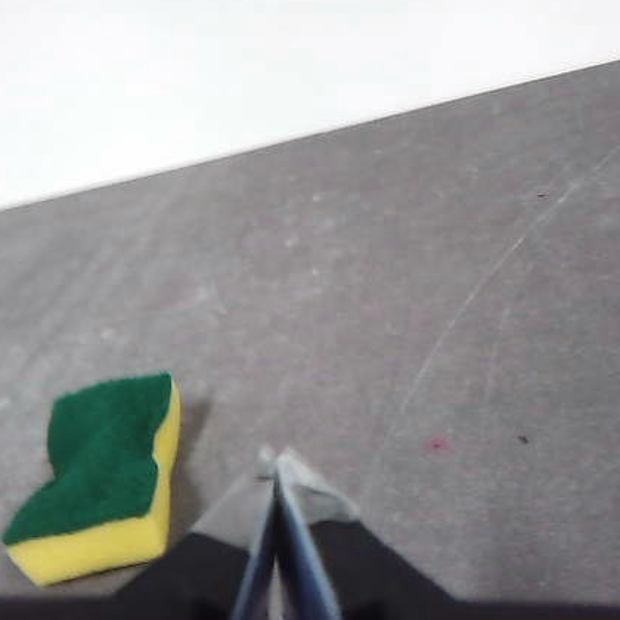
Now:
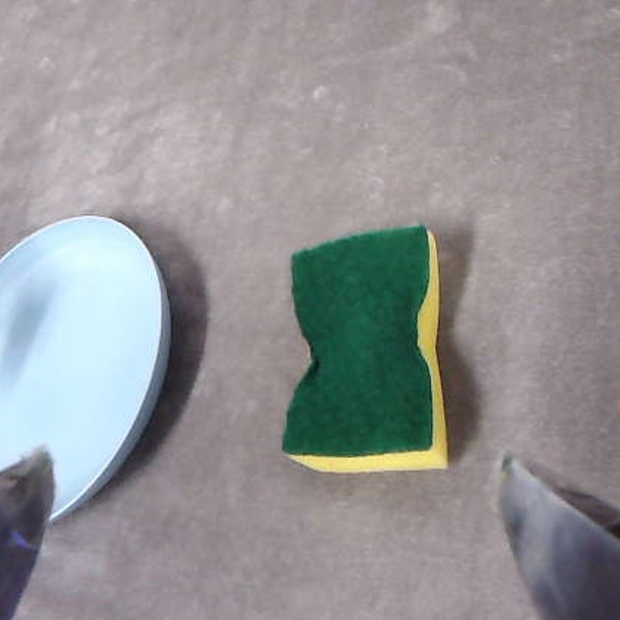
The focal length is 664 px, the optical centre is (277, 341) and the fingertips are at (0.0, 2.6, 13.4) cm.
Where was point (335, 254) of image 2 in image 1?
[93, 392]
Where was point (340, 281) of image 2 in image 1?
[93, 408]
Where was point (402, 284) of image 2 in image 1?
[145, 408]
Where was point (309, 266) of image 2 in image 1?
[68, 404]
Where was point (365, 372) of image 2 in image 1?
[100, 464]
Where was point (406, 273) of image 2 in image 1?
[149, 401]
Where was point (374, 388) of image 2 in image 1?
[105, 474]
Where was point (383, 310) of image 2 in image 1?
[125, 426]
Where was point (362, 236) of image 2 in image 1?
[117, 380]
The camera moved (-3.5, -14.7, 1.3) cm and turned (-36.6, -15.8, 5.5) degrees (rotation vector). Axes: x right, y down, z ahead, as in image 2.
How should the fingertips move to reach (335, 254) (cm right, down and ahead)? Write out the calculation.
In image 1: (93, 392)
Lens distortion: small
Without the rotation = (93, 392) rotated by (36.6, 15.8, -5.5) degrees = (256, -60)
Parallax in y = -60 - 254 = -314 px
Pixels from centre = -60 - 341 = -401 px
Depth = (focal length * move down - pixels from centre * move ahead) / parallax = (664 * (-14.7) - (-401) * 1.3) / (-314) = (-9760.8 - (-521.3)) / (-314) = -9239.5 / (-314) = 29.4 cm
Right of the camera = (x - centre x) * depth / focal length = (335 - 277) * 29.4 / 664 = 2.6 cm
Down from the camera = (y - centre y) * depth / focal length = (254 - 341) * 29.4 / 664 = -3.9 cm
Offset = (right, down, depth) - fingertips = (2.6, -3.9, 29.4) - (0.0, 2.6, 13.4) = (2.6, -6.5, 16.0) cm
Between the fingers? no
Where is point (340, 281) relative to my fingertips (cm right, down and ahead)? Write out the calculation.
In image 1: (93, 408)
Lens distortion: small
Without the rotation = (93, 408) rotated by (36.6, 15.8, -5.5) degrees = (259, -40)
Parallax in y = -40 - 281 = -321 px
Pixels from centre = -40 - 341 = -381 px
Depth = (focal length * move down - pixels from centre * move ahead) / parallax = (664 * (-14.7) - (-381) * 1.3) / (-321) = (-9760.8 - (-495.3)) / (-321) = -9265.5 / (-321) = 28.9 cm
Right of the camera = (x - centre x) * depth / focal length = (340 - 277) * 28.9 / 664 = 2.7 cm
Down from the camera = (y - centre y) * depth / focal length = (281 - 341) * 28.9 / 664 = -2.6 cm
Offset = (right, down, depth) - fingertips = (2.7, -2.6, 28.9) - (0.0, 2.6, 13.4) = (2.7, -5.2, 15.5) cm
Between the fingers? no
